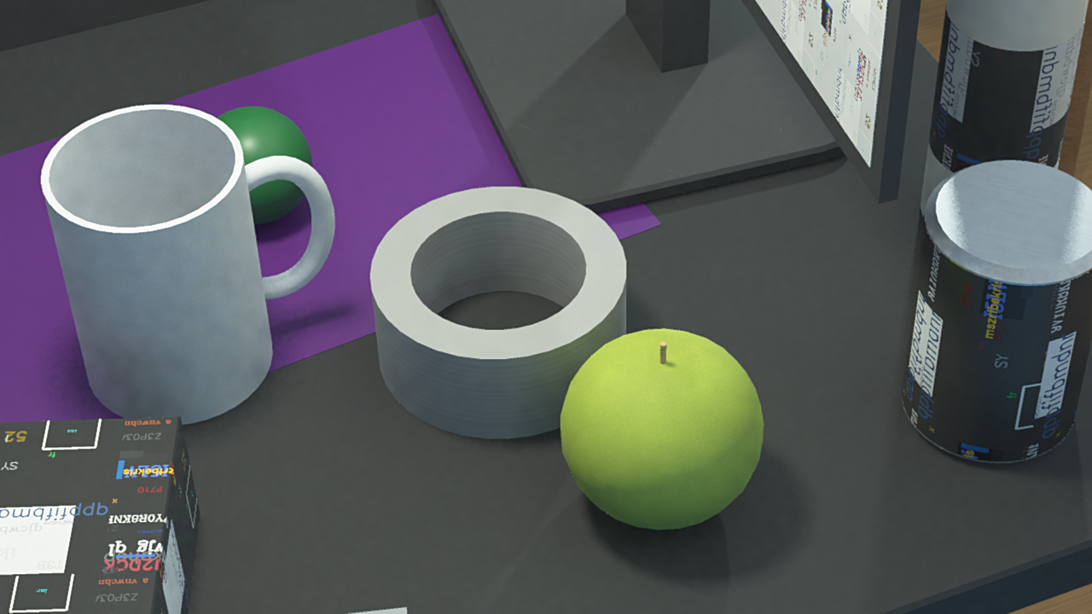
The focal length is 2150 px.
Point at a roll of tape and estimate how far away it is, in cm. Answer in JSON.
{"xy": [488, 259], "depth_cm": 97.1}
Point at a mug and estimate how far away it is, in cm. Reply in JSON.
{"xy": [177, 277], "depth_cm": 87.2}
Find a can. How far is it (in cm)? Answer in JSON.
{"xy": [1001, 311], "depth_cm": 83.8}
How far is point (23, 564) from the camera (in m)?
0.795
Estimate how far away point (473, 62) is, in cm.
109.6
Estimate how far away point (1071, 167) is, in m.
2.413
